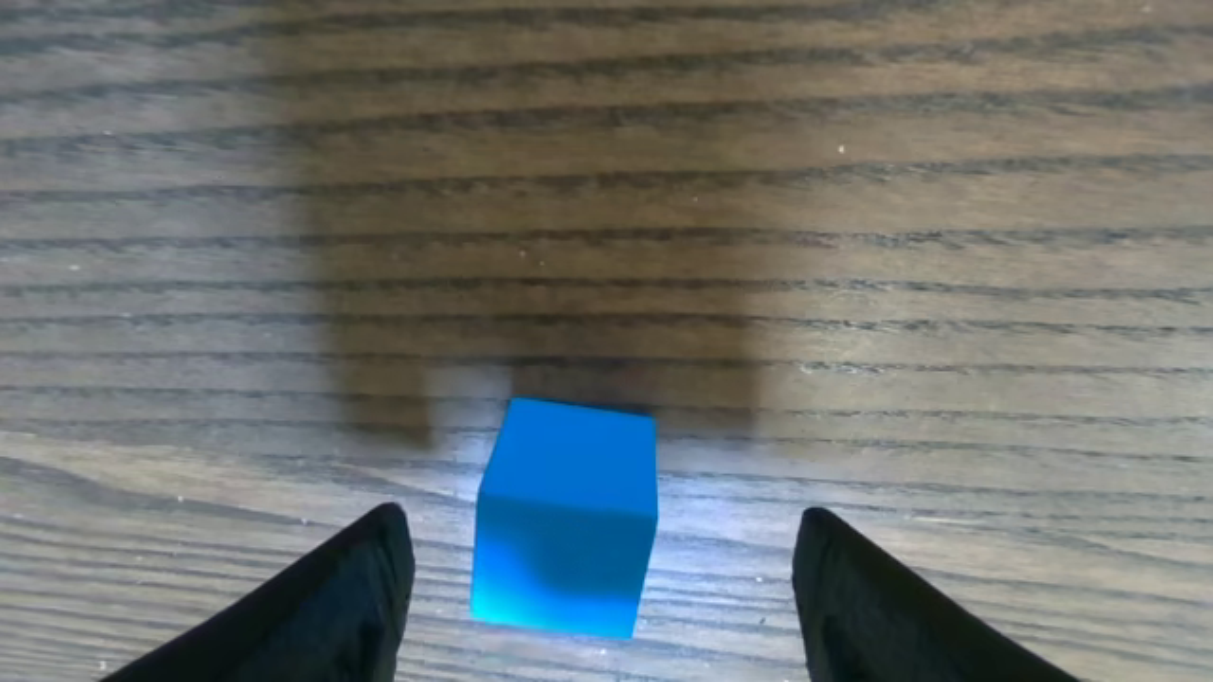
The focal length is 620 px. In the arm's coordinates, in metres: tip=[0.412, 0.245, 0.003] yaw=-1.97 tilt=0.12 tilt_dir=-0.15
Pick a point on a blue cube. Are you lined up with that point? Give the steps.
Blue cube: pixel (565, 516)
Going straight down, the gripper lands at: (605, 537)
Offset right in the image ≈ -0.006 m
Offset up in the image ≈ 0.009 m
Image right, in the arm's axes = (cos(yaw), sin(yaw)) = (cos(-1.97), sin(-1.97)) = (-0.389, -0.921)
Image up, in the arm's axes = (-sin(yaw), cos(yaw)) = (0.921, -0.389)
Move = offset right · image right + offset up · image up = -0.006 · (-0.389, -0.921) + 0.009 · (0.921, -0.389) = (0.011, 0.002) m
New position = tip + move = (0.412, 0.245) + (0.011, 0.002) = (0.423, 0.247) m
Distance to move = √(0.011² + 0.002²) = 0.011 m
Lined up (within 0.02 m)? 0.011 < 0.02, so yes
